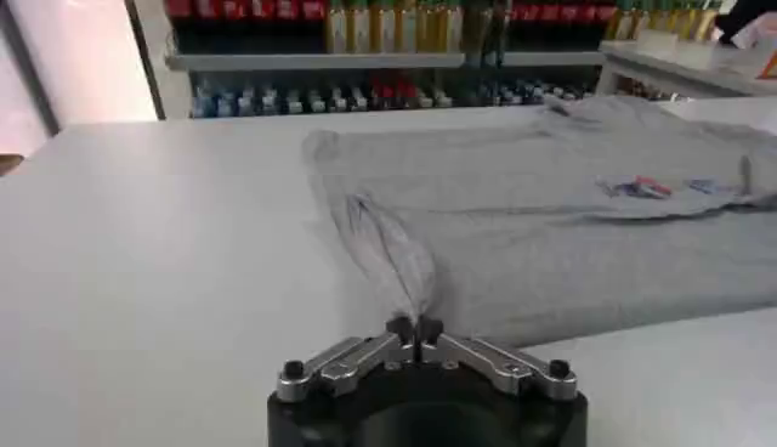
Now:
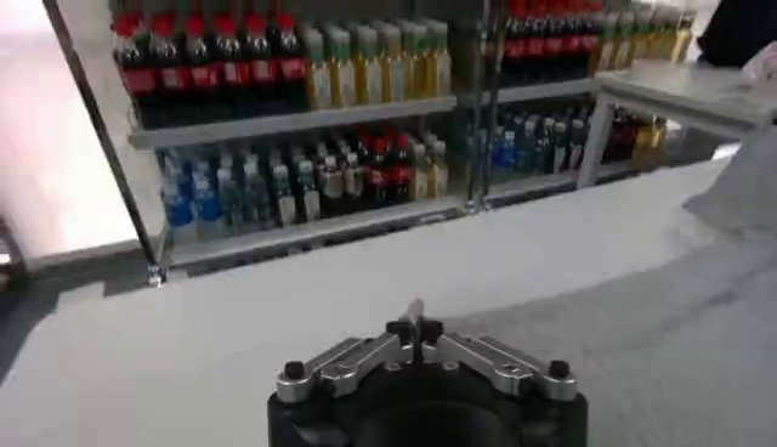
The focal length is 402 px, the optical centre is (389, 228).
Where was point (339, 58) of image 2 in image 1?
[356, 5]
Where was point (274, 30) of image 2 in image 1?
out of view
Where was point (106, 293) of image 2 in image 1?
hidden
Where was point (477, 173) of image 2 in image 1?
hidden
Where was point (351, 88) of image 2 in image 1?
[365, 34]
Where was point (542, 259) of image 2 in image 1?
[453, 135]
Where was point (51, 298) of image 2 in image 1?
hidden
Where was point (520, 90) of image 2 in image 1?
[528, 55]
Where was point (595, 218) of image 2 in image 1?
[517, 120]
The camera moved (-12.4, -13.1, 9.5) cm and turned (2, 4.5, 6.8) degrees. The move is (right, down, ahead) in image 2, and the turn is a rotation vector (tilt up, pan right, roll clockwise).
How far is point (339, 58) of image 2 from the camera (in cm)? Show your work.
In image 1: (356, 5)
Lens distortion: small
With the camera's turn undone = (356, 5) rotated by (-2, -4.5, -6.8) degrees = (300, 28)
Shift in x = 300 − 339 = -39 px
Pixels from centre = 300 − 389 = -89 px
Depth = (focal length × move right − pixels from centre × move ahead) / shift = (402 × (-12.4) − (-89) × 9.5) / (-39) = (-4984.8 − (-845.5)) / (-39) = -4139.3 / (-39) = 106.1 cm
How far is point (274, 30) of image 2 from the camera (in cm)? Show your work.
In image 1: out of view, so can't triangulate
Depth by eye ≈ 100.8 cm
